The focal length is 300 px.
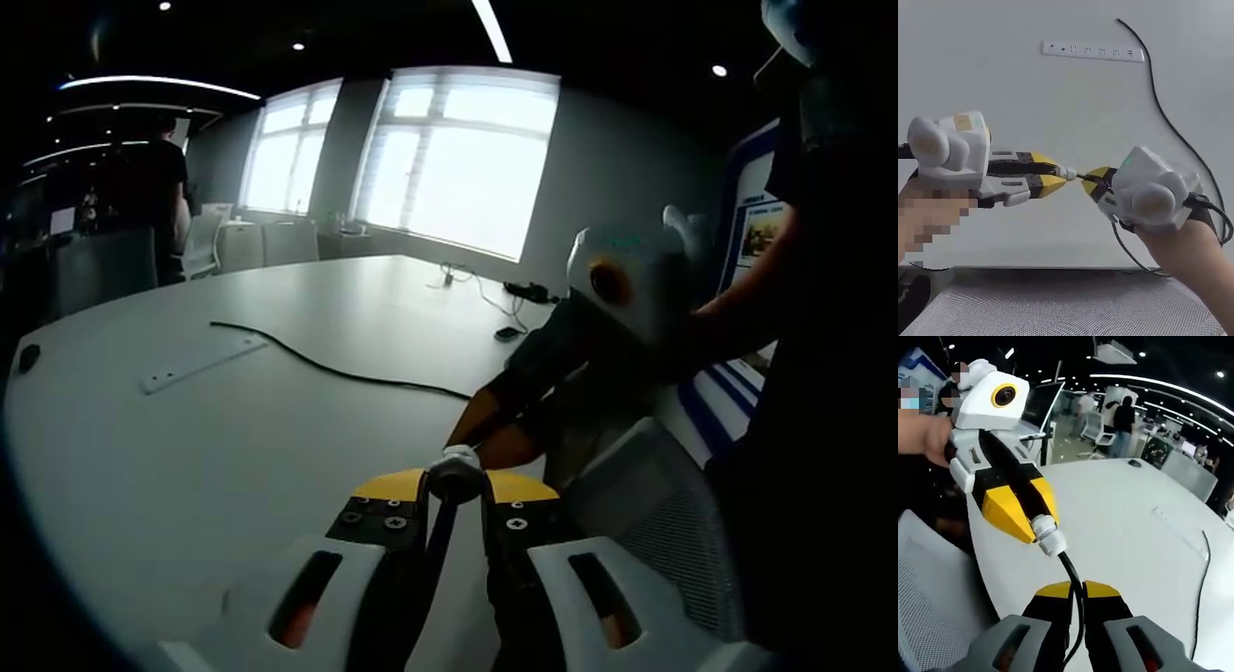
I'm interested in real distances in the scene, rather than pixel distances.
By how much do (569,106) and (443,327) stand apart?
226.1 cm

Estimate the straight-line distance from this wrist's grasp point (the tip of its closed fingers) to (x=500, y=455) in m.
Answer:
0.048

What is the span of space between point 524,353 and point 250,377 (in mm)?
464

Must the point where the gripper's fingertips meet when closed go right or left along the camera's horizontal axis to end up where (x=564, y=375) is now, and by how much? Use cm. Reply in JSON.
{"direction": "right", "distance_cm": 6.8}

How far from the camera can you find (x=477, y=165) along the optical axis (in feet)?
7.278

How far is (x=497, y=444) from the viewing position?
6.35 inches

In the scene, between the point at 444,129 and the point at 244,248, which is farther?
the point at 244,248

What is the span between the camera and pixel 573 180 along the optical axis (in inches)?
75.40

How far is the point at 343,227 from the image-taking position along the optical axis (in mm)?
2700

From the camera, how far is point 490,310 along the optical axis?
1.194 metres

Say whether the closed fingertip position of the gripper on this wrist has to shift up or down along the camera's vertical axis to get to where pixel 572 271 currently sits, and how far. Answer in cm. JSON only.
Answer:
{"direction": "up", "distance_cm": 9.9}

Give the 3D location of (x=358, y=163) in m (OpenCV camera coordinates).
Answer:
(-0.978, -1.788, 2.544)

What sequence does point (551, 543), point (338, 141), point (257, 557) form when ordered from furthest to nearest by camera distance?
point (338, 141)
point (257, 557)
point (551, 543)

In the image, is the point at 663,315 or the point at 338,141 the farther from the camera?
the point at 338,141

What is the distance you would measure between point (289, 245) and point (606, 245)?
1.913 metres

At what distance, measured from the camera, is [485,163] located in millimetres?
2192

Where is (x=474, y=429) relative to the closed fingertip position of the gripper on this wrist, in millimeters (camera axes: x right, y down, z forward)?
(9, -3, 57)

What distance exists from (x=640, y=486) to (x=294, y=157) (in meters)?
4.252

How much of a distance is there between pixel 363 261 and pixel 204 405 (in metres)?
1.393

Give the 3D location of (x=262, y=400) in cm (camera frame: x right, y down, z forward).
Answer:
(-29.9, 9.4, 38.4)

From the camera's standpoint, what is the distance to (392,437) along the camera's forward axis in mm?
400

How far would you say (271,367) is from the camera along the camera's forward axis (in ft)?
1.531

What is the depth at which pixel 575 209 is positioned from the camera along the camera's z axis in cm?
197.9

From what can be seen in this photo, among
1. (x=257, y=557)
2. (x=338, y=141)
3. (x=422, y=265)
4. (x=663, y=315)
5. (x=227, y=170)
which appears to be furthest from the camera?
(x=227, y=170)

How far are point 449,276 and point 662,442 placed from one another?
1460mm

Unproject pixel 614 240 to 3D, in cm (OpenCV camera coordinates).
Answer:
(8.1, -5.0, 12.8)

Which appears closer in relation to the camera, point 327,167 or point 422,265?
point 422,265
